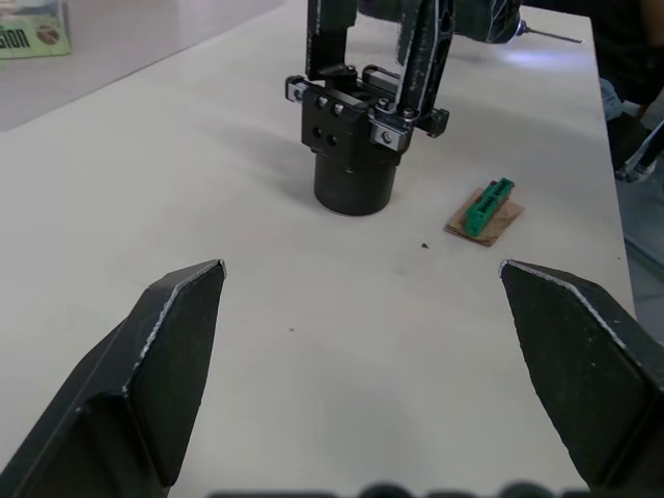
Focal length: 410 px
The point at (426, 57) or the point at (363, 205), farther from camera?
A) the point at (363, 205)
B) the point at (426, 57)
A
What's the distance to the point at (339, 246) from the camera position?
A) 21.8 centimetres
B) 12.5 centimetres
A
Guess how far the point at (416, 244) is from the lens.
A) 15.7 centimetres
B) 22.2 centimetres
B
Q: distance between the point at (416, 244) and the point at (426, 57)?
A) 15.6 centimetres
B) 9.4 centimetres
B
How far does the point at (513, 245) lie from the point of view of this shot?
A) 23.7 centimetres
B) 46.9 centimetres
A
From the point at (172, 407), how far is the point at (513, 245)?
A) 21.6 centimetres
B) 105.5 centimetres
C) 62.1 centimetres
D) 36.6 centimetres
A
